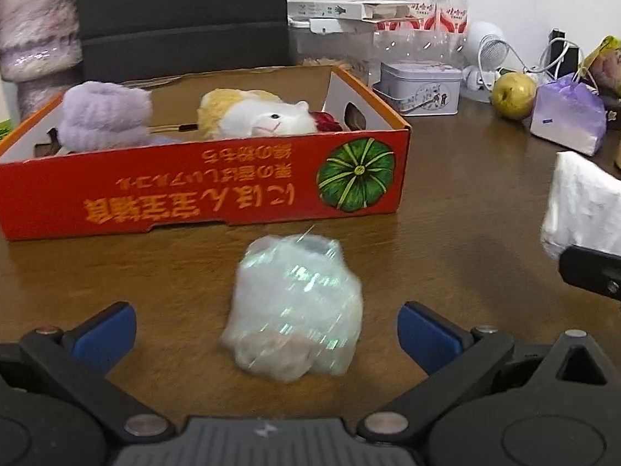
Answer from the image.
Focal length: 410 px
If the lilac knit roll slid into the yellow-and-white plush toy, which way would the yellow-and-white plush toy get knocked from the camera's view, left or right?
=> right
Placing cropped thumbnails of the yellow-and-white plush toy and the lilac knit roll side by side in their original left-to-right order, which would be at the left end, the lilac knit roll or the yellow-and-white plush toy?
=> the lilac knit roll
